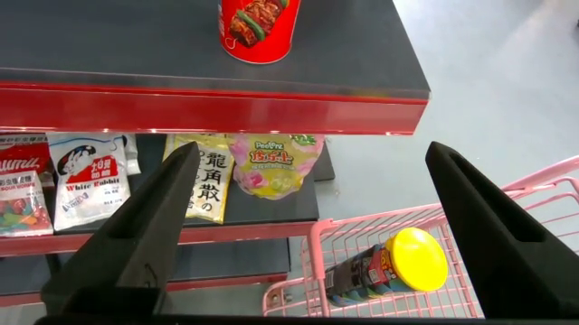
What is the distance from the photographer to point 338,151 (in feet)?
4.556

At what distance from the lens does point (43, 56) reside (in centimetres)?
22.2

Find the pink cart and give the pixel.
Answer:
(380, 244)

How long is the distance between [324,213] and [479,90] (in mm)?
1349

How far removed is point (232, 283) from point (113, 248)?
0.968 m

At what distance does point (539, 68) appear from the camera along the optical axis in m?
2.026

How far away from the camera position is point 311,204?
0.650 metres

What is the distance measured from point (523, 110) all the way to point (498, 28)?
31.40 inches

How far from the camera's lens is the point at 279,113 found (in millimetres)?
257

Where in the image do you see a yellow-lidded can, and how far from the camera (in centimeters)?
[389, 265], 32.9 centimeters

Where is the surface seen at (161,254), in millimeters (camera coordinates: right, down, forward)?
(-37, 26, 89)

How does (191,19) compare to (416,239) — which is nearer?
(191,19)

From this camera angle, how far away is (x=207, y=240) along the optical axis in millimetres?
618

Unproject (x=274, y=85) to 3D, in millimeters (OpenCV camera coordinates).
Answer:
(-9, -66, 247)

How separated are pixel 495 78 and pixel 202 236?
2094 mm

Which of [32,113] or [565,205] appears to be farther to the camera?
[565,205]

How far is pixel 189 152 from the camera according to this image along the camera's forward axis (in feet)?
0.375

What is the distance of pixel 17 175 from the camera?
54.6cm

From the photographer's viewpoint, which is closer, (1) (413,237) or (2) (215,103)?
(2) (215,103)
